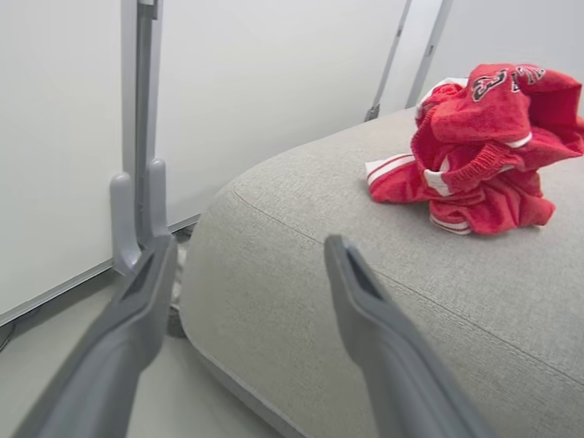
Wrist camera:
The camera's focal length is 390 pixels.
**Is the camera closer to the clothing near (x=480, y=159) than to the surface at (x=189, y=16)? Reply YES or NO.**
YES.

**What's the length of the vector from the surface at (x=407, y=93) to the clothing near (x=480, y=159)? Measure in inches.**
49.6 inches.

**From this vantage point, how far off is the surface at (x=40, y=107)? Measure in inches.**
18.0 inches.

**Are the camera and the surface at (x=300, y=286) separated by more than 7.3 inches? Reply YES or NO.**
YES.

